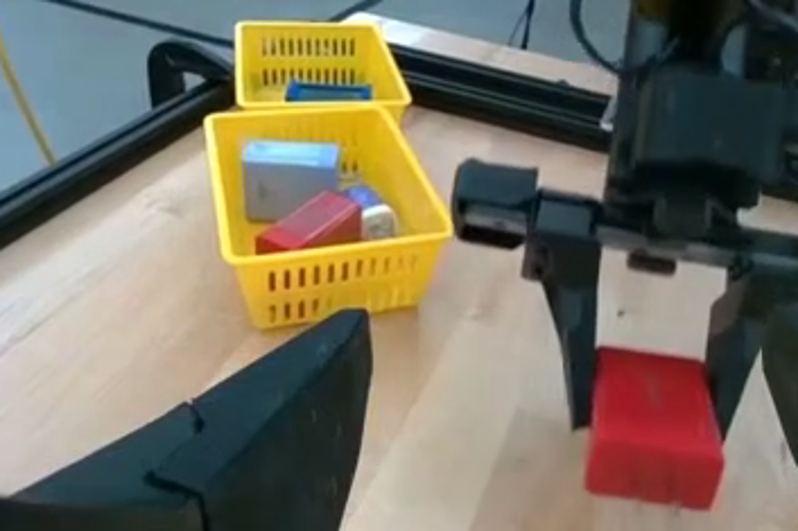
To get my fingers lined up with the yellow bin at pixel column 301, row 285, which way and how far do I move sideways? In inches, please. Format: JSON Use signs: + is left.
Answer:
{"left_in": 4}
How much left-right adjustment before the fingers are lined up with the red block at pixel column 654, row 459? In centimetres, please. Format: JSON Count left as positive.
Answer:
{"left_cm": -4}
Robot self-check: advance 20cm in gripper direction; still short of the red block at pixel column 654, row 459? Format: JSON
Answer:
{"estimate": false}
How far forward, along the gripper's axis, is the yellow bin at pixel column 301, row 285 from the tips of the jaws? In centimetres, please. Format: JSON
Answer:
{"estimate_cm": 23}
